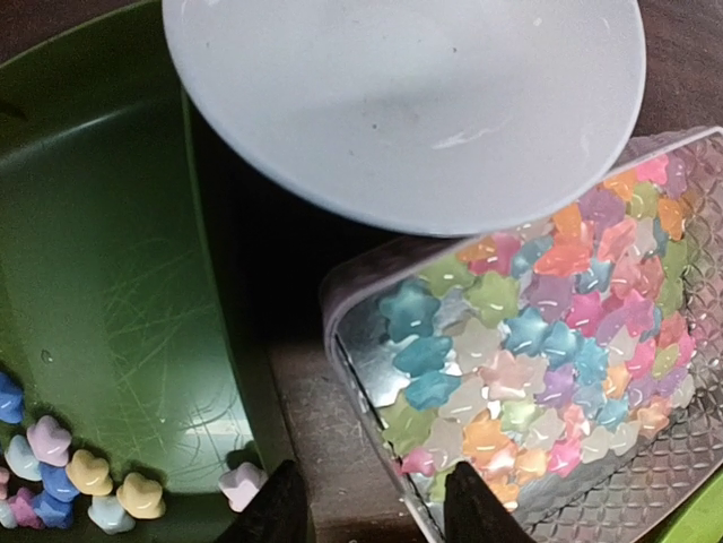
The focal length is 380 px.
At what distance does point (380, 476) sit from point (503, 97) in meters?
0.151

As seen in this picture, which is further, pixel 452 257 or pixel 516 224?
pixel 452 257

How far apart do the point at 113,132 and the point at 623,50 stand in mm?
164

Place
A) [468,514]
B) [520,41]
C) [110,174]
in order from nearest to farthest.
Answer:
[468,514] < [520,41] < [110,174]

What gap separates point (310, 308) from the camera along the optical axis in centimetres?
13.4

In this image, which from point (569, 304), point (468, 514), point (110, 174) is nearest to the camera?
point (468, 514)

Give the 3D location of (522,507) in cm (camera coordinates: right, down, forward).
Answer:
(7.8, 11.5, 16.2)

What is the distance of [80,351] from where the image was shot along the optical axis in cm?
12.1

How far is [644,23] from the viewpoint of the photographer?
0.133 metres

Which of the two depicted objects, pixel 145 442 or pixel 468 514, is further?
pixel 145 442

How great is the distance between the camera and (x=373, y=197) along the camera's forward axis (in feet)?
0.233

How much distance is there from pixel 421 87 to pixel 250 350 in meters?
0.100

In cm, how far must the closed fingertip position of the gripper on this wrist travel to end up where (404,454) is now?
4.9

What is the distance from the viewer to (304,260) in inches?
5.16

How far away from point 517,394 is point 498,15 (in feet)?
0.459

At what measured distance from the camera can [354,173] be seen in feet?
0.247

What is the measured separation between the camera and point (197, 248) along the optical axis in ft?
0.404

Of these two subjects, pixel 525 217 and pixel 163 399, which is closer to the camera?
pixel 525 217

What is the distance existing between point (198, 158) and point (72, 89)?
6.9 cm

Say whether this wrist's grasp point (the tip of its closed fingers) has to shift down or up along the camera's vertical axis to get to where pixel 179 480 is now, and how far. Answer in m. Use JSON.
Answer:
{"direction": "down", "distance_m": 0.033}

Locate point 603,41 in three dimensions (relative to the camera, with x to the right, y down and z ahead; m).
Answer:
(0.061, -0.063, 0.073)

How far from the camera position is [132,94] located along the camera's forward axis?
103mm

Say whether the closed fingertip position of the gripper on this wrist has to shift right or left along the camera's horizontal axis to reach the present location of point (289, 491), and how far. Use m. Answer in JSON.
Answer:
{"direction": "left", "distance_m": 0.021}

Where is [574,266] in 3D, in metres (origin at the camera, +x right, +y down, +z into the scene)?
(0.080, -0.006, 0.135)

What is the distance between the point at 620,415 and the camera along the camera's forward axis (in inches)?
6.13

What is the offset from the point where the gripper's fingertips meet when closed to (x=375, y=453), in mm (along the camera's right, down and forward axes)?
(1, 18, 54)

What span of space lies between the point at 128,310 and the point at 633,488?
0.840 ft
